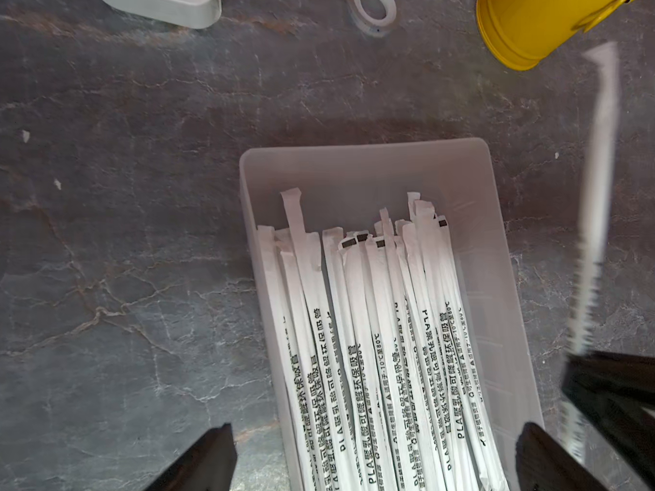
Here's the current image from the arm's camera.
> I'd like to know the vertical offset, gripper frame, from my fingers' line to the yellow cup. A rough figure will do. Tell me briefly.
Target offset 6 in up.
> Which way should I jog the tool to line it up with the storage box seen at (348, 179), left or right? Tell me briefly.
For the storage box, it's left.
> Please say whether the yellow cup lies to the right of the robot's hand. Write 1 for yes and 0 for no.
1
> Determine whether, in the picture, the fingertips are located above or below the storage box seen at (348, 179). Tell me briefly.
The fingertips appear below the storage box seen at (348, 179) in the picture.
